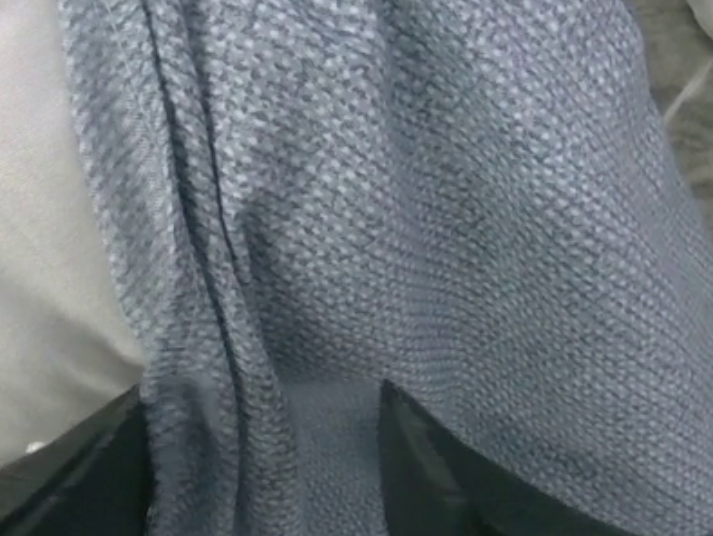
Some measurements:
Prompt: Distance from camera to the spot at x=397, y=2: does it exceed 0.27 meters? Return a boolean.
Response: false

